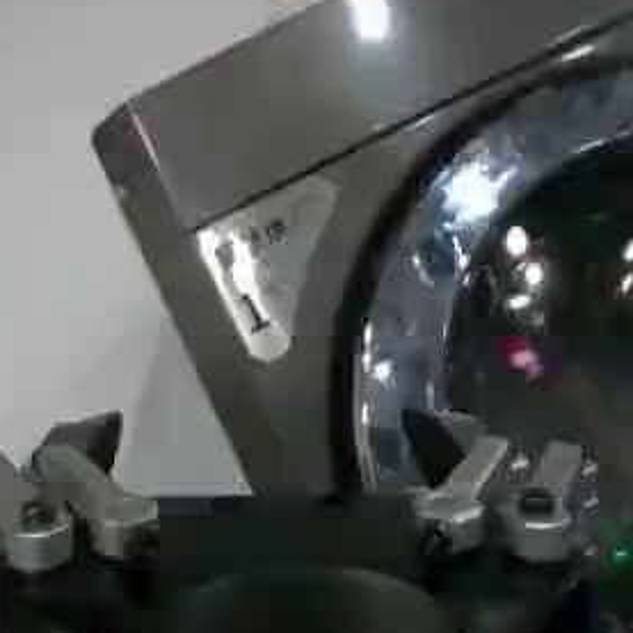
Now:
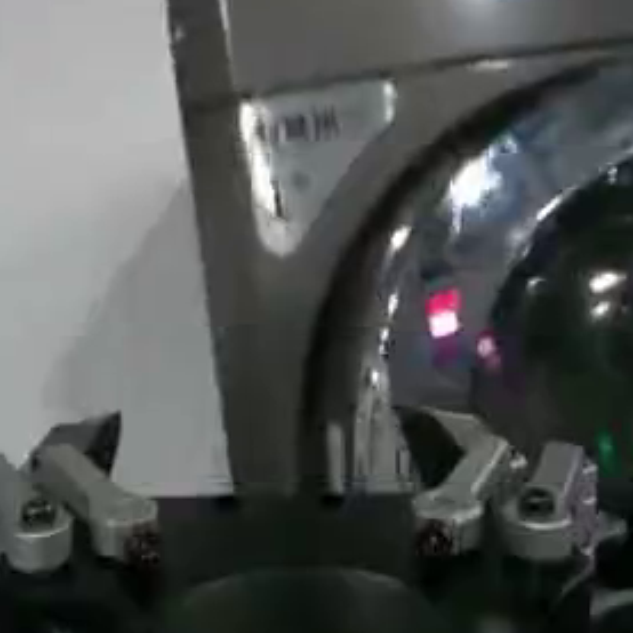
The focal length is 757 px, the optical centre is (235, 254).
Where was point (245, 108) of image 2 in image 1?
[200, 238]
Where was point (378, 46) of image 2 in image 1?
[303, 143]
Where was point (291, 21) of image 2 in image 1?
[218, 146]
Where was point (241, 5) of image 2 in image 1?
[168, 147]
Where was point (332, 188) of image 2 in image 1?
[302, 282]
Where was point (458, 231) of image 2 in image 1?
[433, 287]
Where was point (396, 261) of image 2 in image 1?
[386, 333]
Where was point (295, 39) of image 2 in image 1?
[227, 161]
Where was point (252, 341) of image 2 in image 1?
[278, 452]
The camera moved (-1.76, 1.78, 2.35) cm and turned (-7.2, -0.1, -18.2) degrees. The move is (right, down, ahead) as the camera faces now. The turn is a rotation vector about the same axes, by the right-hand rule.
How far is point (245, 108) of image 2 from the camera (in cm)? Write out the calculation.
Match in image 1: (200, 238)
Lens distortion: small
Without the rotation = (200, 238) rotated by (7.2, 0.1, 18.2) degrees = (223, 134)
Disparity in y = 134 - 108 = 26 px
Pixels from centre = 134 - 254 = -120 px
Depth = (focal length * move down - pixels from centre * move ahead) / disparity = (757 * 1.78 - (-120) * 2.35) / 26 = (1347.46 - (-282)) / 26 = 1629.46 / 26 = 62.7 cm
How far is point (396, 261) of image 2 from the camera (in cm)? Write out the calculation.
Match in image 1: (386, 333)
Lens distortion: small
Without the rotation = (386, 333) rotated by (7.2, 0.1, 18.2) degrees = (369, 282)
Disparity in x = 369 - 396 = -27 px
Pixels from centre = 369 - 235 = 134 px
Depth = (focal length * move right - pixels from centre * move ahead) / disparity = (757 * (-1.76) - 134 * 2.35) / (-27) = (-1332.32 - 314.9) / (-27) = -1647.22 / (-27) = 61.0 cm
